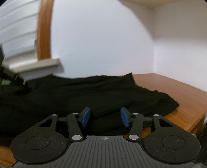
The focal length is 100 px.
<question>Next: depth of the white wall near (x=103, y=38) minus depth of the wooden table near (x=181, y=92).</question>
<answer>17.6 centimetres</answer>
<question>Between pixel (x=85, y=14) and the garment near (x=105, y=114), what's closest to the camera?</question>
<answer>the garment near (x=105, y=114)</answer>
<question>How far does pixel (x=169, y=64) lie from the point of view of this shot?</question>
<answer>44.2 centimetres</answer>
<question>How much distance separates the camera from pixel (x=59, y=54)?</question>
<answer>39.7 centimetres</answer>
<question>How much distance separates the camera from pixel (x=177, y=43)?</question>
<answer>35.6 centimetres</answer>
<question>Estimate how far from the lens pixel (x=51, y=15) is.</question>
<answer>32.2 centimetres</answer>
